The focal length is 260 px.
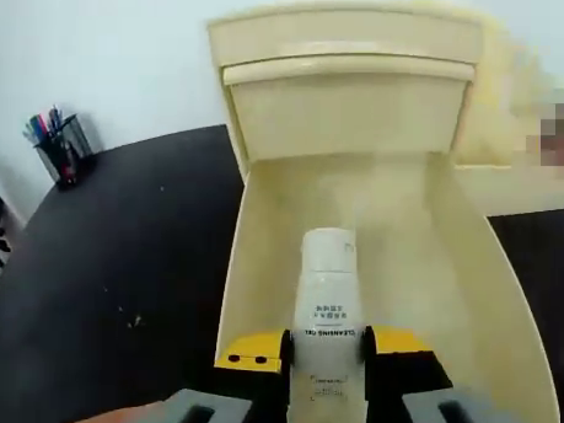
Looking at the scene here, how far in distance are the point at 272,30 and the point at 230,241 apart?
0.146 meters

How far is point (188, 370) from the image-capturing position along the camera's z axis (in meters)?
0.126

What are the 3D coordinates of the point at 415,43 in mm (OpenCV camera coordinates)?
(59, -79, 91)

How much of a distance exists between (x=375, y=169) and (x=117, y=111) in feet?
1.341

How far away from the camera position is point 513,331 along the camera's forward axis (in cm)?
6.9

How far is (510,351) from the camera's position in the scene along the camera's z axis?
67 millimetres

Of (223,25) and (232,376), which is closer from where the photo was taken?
(232,376)

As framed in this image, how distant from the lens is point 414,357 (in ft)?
0.233

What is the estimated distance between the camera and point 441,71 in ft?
0.318

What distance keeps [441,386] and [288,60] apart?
0.140 meters

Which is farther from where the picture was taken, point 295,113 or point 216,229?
point 216,229

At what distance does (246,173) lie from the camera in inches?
6.01

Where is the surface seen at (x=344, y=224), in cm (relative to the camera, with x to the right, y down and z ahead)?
(4.5, 0.9, 18.4)

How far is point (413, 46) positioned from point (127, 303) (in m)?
0.243

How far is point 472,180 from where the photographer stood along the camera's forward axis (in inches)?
5.60

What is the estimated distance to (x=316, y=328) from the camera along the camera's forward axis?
0.346 ft

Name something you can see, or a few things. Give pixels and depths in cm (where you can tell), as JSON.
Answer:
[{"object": "pen cup", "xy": [58, 146]}, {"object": "black table", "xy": [118, 274], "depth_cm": 18.6}, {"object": "open drawer", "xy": [388, 251], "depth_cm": 16.2}, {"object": "held bottle", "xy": [327, 324], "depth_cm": 10.6}]

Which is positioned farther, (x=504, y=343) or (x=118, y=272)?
(x=118, y=272)
